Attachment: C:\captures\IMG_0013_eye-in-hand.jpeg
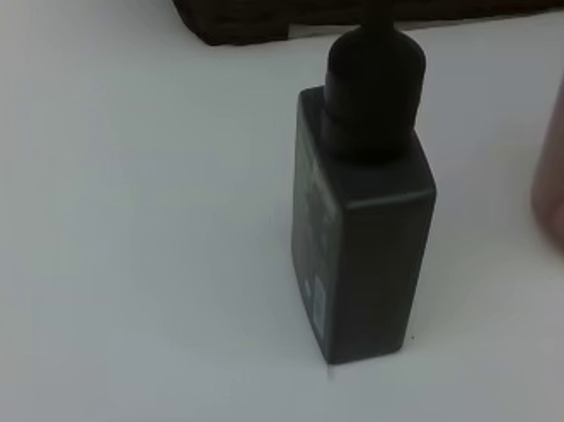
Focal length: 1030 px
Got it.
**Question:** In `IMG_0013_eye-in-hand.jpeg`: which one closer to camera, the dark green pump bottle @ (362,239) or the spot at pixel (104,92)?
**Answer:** The dark green pump bottle @ (362,239).

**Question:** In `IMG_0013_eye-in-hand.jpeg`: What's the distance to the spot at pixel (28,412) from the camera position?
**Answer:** Roughly 410 mm.

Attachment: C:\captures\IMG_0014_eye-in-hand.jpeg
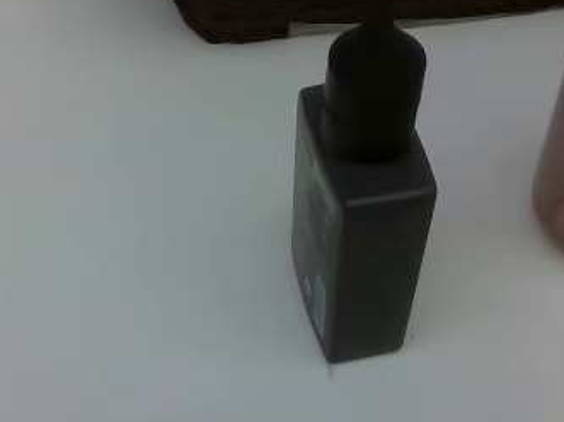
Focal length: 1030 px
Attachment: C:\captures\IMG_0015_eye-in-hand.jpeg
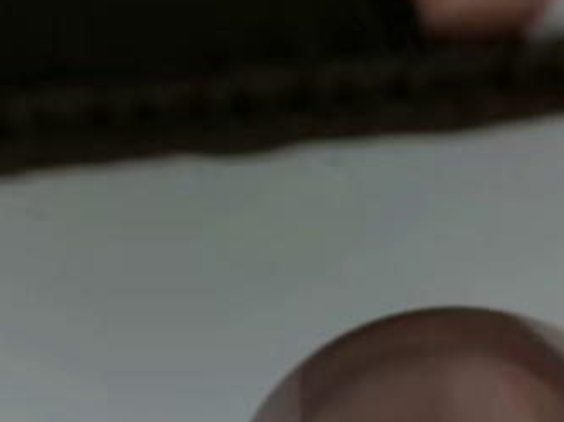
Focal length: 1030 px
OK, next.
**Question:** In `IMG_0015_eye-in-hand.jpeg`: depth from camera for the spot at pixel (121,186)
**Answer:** Roughly 283 mm.

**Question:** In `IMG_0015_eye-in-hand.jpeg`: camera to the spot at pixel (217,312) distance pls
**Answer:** Roughly 284 mm.

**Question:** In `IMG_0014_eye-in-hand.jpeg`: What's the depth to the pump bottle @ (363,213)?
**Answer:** Roughly 353 mm.

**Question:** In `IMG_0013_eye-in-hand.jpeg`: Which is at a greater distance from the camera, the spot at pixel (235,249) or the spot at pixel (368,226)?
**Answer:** The spot at pixel (235,249).

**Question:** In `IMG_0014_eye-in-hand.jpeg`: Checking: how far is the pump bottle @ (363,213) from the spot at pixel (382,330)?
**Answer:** Roughly 81 mm.

